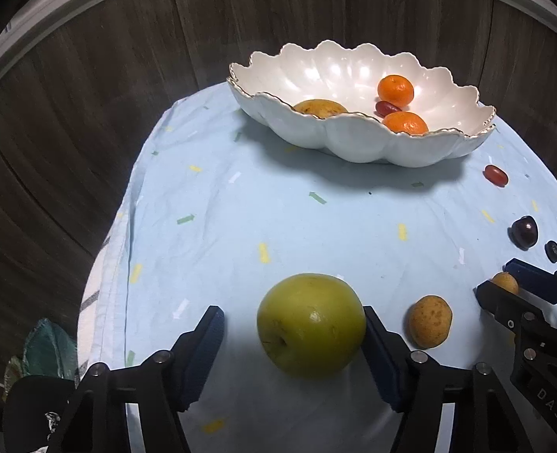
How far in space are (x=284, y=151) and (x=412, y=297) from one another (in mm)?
161

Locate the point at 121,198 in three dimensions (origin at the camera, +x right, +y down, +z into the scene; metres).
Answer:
(-0.333, -0.066, 0.428)

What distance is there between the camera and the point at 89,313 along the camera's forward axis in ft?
0.445

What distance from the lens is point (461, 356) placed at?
0.300 ft

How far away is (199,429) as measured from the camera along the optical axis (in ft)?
0.285

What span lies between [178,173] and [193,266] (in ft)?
0.349

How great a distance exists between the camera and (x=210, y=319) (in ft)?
0.339

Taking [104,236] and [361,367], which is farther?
[104,236]

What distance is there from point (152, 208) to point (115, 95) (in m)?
0.303

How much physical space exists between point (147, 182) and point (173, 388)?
20.0 cm

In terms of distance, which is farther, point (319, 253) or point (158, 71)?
point (158, 71)

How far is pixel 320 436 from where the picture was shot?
0.081 metres

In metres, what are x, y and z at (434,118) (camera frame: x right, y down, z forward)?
(0.186, -0.136, 0.224)

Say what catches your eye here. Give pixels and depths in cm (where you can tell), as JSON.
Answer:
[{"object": "dark plum", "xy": [524, 232]}, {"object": "blueberry", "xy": [553, 251]}, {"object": "red grape", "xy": [495, 175]}, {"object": "small brown fruit", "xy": [505, 282]}, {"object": "white scalloped bowl", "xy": [370, 143], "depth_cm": 13.6}, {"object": "green apple", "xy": [311, 324], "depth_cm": 8.0}]

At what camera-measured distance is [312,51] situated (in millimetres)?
280

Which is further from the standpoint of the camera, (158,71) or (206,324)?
(158,71)

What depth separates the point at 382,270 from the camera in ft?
0.440

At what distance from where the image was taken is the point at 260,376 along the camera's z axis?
4.13 inches
